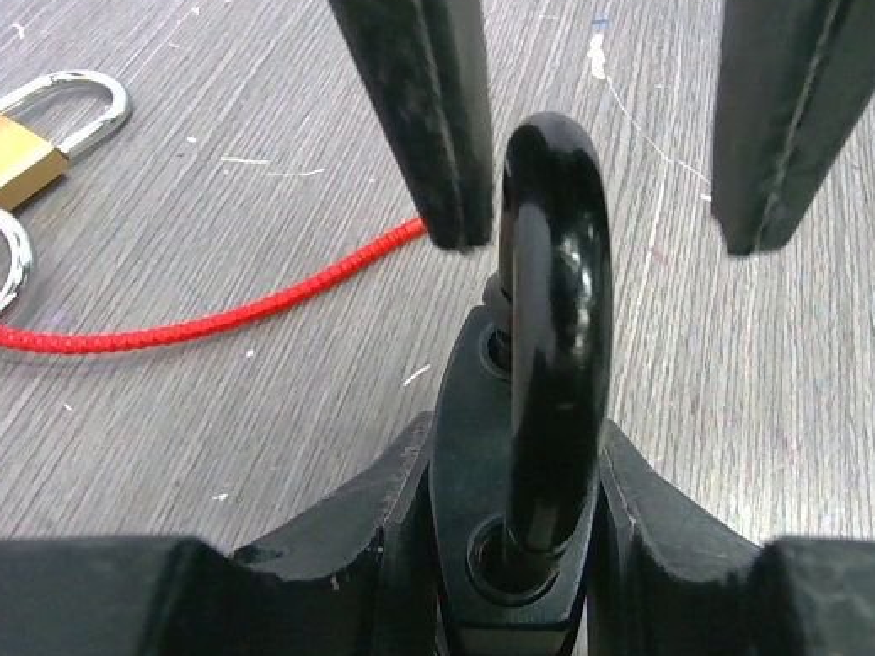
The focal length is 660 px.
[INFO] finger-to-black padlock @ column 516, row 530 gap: 6.9 centimetres
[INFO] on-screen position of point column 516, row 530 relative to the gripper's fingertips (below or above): Below
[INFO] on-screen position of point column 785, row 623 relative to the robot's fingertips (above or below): Below
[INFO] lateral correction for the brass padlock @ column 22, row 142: Left
